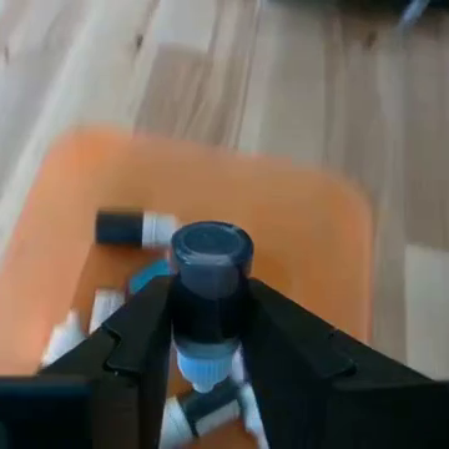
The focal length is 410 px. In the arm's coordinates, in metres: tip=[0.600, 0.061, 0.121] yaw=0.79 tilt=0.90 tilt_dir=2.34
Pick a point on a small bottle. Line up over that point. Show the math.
Small bottle: pixel (208, 277)
Spot straight below the gripper: (212, 298)
Gap right in the picture ≈ -0.003 m
Gap up in the picture ≈ -0.006 m (as if seen from straight overhead; perspective puts the point's pixel above the landing spot)
Picture right, in the arm's axes = (cos(yaw), sin(yaw)) = (cos(0.79), sin(0.79)) = (0.704, 0.710)
Picture up, in the arm's axes = (-sin(yaw), cos(yaw)) = (-0.710, 0.704)
Move = gap right * picture right + gap up * picture up = -0.003 * (0.704, 0.710) + (-0.006) * (-0.710, 0.704) = (0.002, -0.006) m
New position = tip + move = (0.600, 0.061) + (0.002, -0.006) = (0.602, 0.055) m
Length of the move = sqrt(0.002^2 + (-0.006)^2) = 0.006 m
Lined up to begin with (within 0.02 m)? 0.006 < 0.02, so yes
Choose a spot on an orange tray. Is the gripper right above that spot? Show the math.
Orange tray: pixel (322, 251)
Spot straight below the gripper: (212, 298)
Gap right in the picture ≈ 0.071 m
Gap up in the picture ≈ 0.060 m
Picture right, in the arm's axes = (cos(yaw), sin(yaw)) = (cos(0.79), sin(0.79)) = (0.704, 0.710)
Picture up, in the arm's axes = (-sin(yaw), cos(yaw)) = (-0.710, 0.704)
Move = gap right * picture right + gap up * picture up = 0.071 * (0.704, 0.710) + 0.060 * (-0.710, 0.704) = (0.007, 0.093) m
New position = tip + move = (0.600, 0.061) + (0.007, 0.093) = (0.607, 0.154) m
Length of the move = sqrt(0.007^2 + 0.093^2) = 0.093 m
Lined up (within 0.02 m)? 0.093 >= 0.02, so no
